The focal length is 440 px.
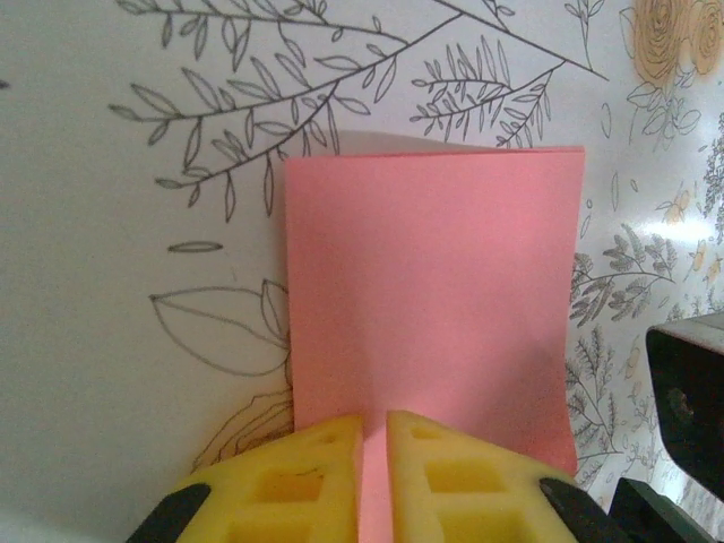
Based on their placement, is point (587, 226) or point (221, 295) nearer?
point (221, 295)

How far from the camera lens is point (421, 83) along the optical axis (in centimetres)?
8.6

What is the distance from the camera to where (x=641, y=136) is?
0.147m

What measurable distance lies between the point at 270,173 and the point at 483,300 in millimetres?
64

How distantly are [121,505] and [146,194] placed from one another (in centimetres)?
4.8

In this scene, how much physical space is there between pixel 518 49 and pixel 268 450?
0.100 metres

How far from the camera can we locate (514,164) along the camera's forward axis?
10.7 cm

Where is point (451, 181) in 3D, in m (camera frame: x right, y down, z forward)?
(0.019, -0.020, 0.095)

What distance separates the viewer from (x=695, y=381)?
114mm

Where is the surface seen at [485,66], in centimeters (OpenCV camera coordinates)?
(2.6, -4.5, 9.6)

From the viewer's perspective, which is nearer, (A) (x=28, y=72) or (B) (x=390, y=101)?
(A) (x=28, y=72)

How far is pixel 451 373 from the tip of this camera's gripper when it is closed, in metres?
0.026

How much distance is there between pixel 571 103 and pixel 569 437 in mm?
113

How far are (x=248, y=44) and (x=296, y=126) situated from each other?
0.045ft

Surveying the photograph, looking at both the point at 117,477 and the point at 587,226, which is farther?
the point at 587,226

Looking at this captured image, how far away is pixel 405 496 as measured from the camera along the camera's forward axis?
6.0cm

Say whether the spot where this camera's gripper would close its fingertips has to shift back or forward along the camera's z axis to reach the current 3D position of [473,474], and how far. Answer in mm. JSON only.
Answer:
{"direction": "back", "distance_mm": 24}

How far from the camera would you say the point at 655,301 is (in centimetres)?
18.6

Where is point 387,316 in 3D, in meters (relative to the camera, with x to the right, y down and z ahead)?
(0.004, 0.009, 0.091)

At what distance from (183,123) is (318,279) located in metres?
0.034

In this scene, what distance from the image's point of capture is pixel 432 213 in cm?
9.3

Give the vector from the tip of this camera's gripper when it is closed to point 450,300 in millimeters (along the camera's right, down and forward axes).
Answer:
(18, -28, 9)

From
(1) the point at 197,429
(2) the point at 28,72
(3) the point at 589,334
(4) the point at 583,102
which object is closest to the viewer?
(2) the point at 28,72

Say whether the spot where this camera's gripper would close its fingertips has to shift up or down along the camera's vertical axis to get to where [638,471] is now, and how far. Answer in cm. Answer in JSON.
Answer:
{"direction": "down", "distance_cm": 6.6}

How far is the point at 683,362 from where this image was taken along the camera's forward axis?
4.62 inches

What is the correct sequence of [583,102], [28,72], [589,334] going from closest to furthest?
[28,72], [583,102], [589,334]

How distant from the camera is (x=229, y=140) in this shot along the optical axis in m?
0.066
